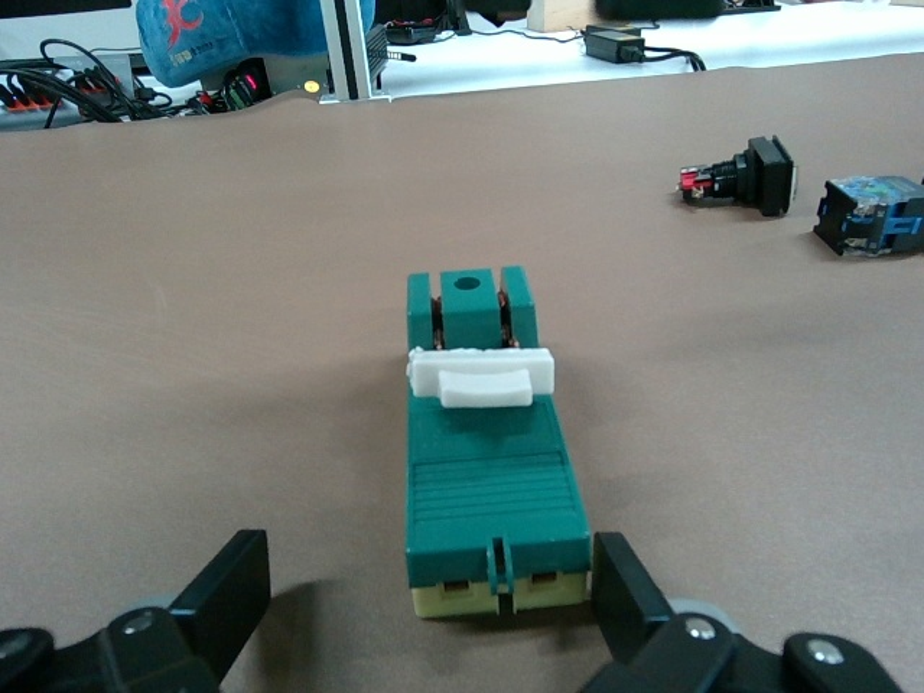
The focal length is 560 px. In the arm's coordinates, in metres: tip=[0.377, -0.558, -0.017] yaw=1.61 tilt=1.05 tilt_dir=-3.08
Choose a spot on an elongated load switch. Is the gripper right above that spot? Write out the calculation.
Elongated load switch: pixel (494, 467)
Spot straight below the gripper: (431, 564)
Offset right in the picture ≈ 0.019 m
Offset up in the picture ≈ 0.002 m
Picture right, in the arm's axes = (cos(yaw), sin(yaw)) = (cos(1.61), sin(1.61)) = (-0.039, 0.999)
Picture up, in the arm's axes = (-sin(yaw), cos(yaw)) = (-0.999, -0.039)
Move = offset right × picture right + offset up × picture up = 0.019 × (-0.039, 0.999) + 0.002 × (-0.999, -0.039) = (-0.003, 0.019) m
New position = tip + move = (0.377, -0.558) + (-0.003, 0.019) = (0.374, -0.539) m
Distance to move = √((-0.003)² + 0.019²) = 0.019 m
Lined up (within 0.02 m)? 0.019 < 0.02, so yes
